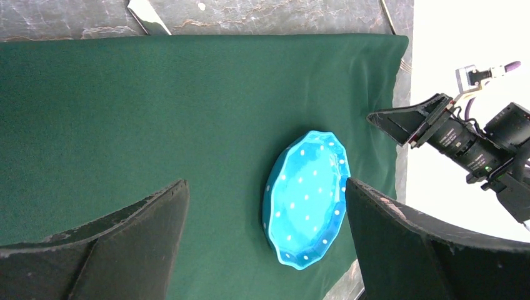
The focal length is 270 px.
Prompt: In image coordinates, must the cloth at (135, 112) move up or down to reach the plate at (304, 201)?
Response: down

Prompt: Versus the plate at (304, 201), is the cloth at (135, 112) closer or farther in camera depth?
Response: closer

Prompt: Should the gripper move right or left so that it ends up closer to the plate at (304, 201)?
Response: right

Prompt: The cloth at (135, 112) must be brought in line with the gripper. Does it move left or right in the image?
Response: right

